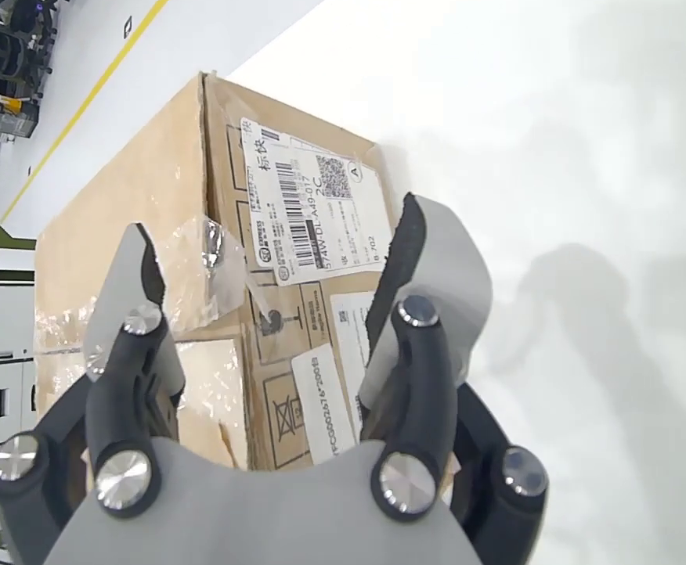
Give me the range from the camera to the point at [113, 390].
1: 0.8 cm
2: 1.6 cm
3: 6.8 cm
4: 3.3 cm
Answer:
3
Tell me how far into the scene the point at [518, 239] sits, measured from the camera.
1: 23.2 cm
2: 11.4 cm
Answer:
1
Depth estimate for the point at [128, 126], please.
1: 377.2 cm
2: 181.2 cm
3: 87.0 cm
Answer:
2
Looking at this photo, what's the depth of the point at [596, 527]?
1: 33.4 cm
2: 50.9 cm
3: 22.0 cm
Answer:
3
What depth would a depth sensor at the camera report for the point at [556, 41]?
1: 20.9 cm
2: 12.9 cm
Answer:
1
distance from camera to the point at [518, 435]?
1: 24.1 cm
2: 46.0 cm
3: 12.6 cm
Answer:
1
